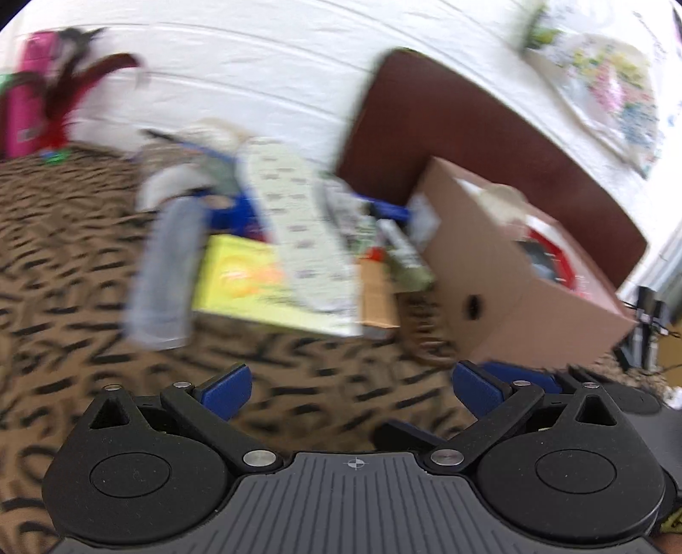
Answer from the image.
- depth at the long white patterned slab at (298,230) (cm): 27.3
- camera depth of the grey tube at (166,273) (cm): 21.0
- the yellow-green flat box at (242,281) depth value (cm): 23.3
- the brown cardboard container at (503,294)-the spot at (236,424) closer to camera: spot at (236,424)
